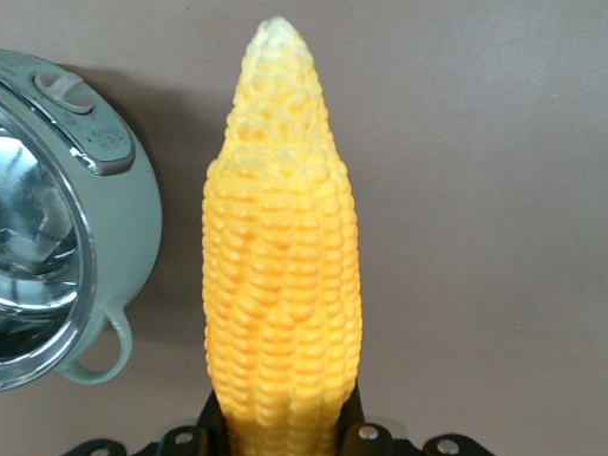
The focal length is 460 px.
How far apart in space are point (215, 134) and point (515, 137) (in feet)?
0.85

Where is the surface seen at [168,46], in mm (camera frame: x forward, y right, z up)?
(388, -115, 153)

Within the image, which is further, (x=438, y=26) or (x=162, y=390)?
(x=162, y=390)

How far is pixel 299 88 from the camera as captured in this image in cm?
10.5

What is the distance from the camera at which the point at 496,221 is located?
16.00 inches

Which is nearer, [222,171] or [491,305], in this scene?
[222,171]

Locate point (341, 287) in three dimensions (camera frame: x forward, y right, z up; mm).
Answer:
(111, 9, -15)

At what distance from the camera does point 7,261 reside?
422mm

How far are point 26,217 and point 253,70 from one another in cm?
39.5

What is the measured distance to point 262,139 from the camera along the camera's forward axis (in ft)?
0.34

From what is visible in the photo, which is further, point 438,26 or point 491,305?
point 491,305

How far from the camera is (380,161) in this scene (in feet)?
1.31

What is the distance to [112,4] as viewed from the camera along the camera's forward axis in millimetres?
382

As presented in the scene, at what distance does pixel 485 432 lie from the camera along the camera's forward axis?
1.559 feet

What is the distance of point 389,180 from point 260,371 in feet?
1.03

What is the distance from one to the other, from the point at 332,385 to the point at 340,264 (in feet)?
0.11

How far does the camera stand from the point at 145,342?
0.48 m

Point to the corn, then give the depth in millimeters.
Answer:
(281, 275), 104 millimeters
